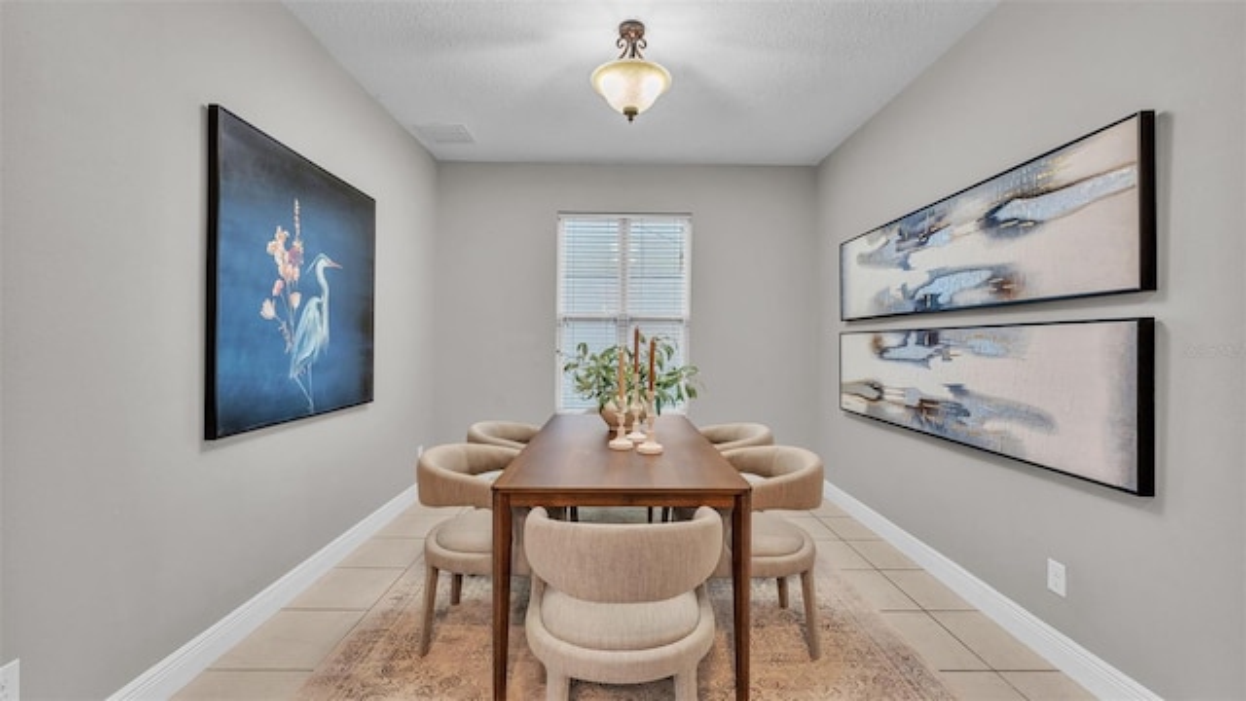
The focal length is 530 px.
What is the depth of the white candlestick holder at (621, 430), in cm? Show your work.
Opposite edges: (619, 411), (626, 451)
Physical span ~ 17.3 cm
Span in the image = sqrt((626 - 619)**2 + (451 - 411)**2) = 41 px
Depth = focal length * physical span / span in the image = 530 * 17.3 / 41 = 223.6 cm
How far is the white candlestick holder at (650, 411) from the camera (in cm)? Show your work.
Opposite edges: (654, 380), (641, 454)
Physical span ~ 30.4 cm
Span in the image = sqrt((654 - 641)**2 + (454 - 380)**2) = 75 px
Depth = focal length * physical span / span in the image = 530 * 30.4 / 75 = 214.8 cm
